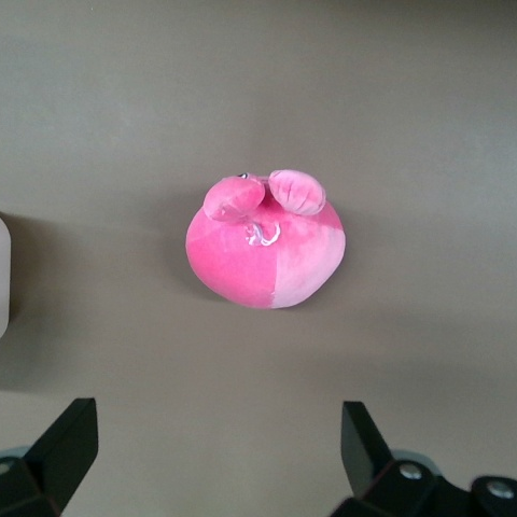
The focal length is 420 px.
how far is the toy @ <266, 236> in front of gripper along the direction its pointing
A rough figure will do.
10 inches
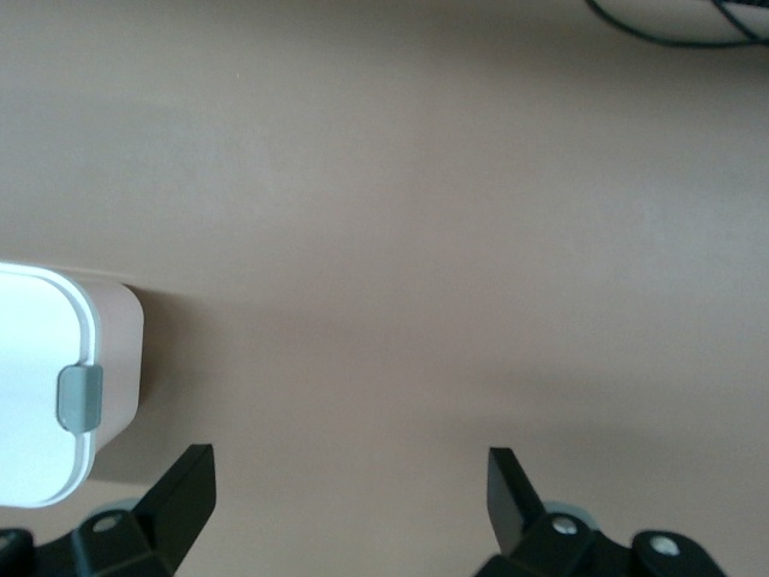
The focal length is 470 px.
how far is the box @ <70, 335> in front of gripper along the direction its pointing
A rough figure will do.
11 inches
